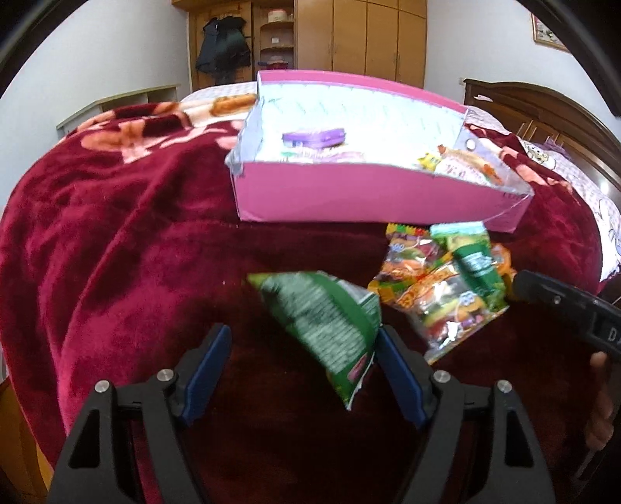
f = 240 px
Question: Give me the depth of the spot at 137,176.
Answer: 7.0 inches

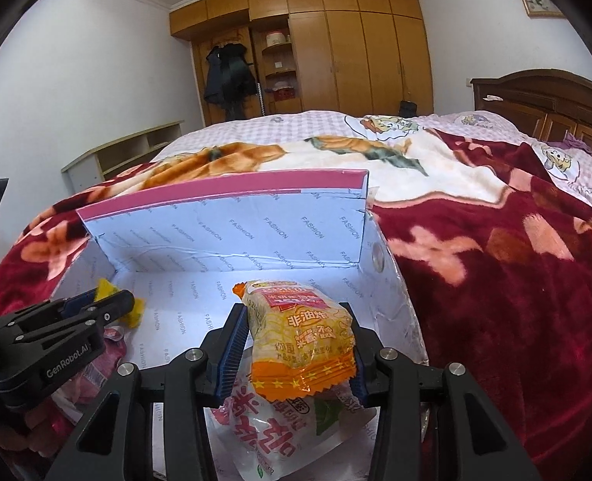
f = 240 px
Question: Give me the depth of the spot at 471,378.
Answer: 2.2 inches

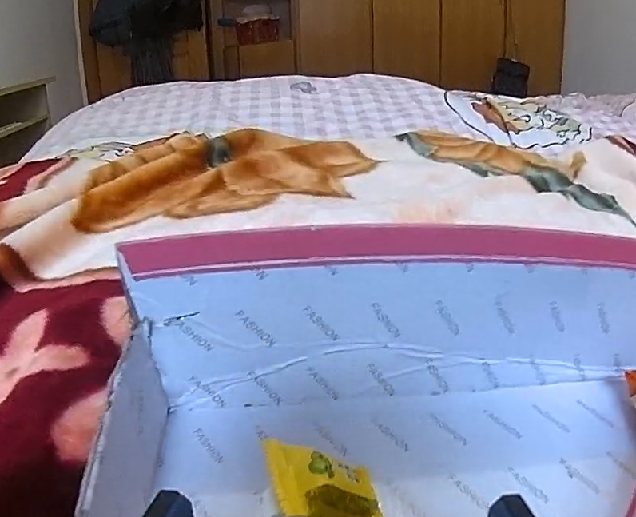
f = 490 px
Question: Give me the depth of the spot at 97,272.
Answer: 13.8 inches

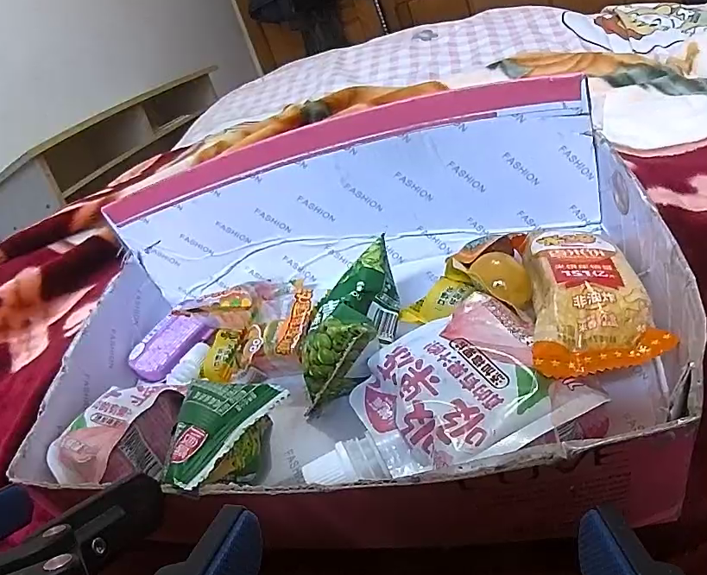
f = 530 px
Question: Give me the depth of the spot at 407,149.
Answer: 9.7 inches

